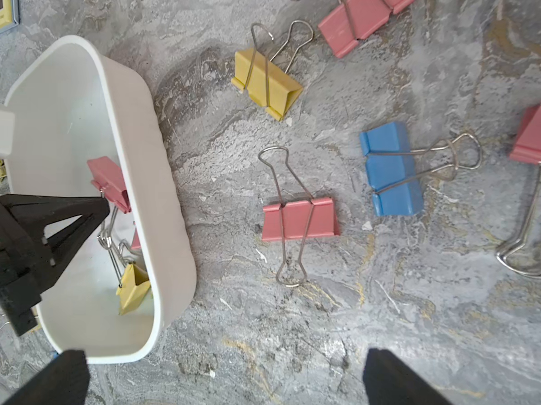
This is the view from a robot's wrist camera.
Which has fewer pixel columns between it and the image's right edge: the blue clip located at 399,202 or the pink binder clip located at 107,175? Return JSON.
=> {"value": "the blue clip"}
Reading this image like a line of English text, which would you reach first, the pink binder clip located at 107,175 or the blue clip located at 399,202? Return JSON.
=> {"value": "the pink binder clip"}
